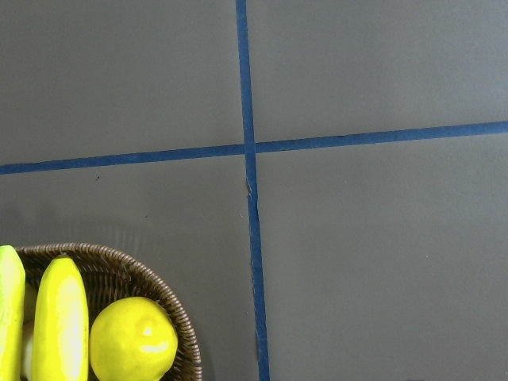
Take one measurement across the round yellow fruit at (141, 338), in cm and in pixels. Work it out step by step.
Physical size ≈ 7.0 cm
Edges: (90, 338), (177, 338)
Size in the image = 177 - 90 = 87 px
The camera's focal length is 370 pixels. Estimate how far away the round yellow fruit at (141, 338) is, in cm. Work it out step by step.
Distance = focal length × physical size / size in the image = 370 × 7.0 / 87 = 29.8 cm
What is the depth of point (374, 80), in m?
0.35
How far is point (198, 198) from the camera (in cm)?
36.4
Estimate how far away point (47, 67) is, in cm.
38.4
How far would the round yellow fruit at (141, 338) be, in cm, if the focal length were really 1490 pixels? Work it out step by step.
Distance = focal length × physical size / size in the image = 1490 × 7.0 / 87 = 119.9 cm
